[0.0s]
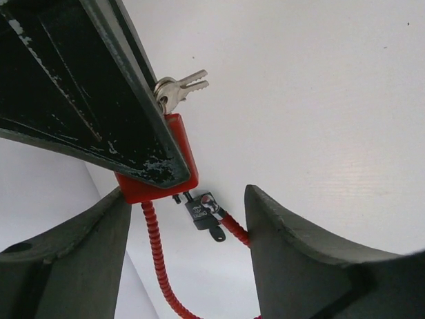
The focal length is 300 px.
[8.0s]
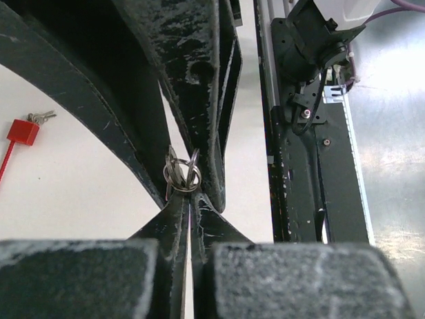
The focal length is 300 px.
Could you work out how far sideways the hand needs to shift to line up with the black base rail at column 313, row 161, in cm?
Right: 18.9cm.
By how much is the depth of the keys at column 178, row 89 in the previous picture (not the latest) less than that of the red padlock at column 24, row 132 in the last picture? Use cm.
29.9cm.
